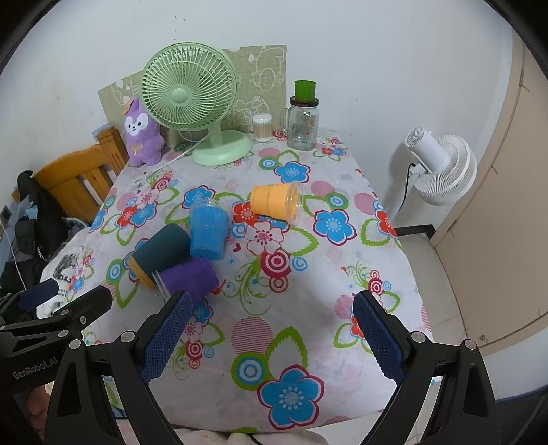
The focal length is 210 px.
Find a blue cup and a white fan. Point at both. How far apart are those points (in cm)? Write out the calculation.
Blue cup: pixel (210, 220), depth: about 31.9 cm
White fan: pixel (444, 173), depth: about 50.4 cm
Offset in the image plane: about 69.2 cm
Depth offset = 50.4 - 31.9 = 18.5 cm
Distance = sqrt(offset in the image plane^2 + depth offset^2) = sqrt(69.2^2 + 18.5^2) = 71.6 cm
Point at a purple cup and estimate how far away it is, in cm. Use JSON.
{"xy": [195, 277], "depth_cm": 26.8}
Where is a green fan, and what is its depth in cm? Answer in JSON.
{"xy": [189, 87], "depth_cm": 30.7}
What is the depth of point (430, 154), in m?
0.51
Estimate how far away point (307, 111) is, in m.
0.45
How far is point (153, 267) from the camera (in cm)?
28.9
